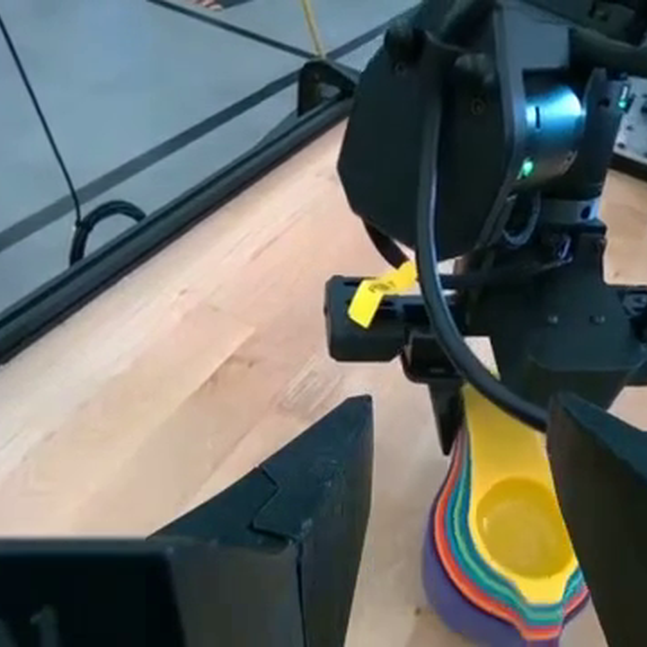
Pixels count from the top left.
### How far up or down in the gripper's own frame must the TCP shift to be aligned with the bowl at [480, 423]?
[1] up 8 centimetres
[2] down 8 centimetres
2

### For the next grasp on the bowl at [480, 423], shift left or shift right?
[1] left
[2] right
2

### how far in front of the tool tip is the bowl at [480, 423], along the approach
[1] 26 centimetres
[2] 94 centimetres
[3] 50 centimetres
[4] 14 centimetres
4

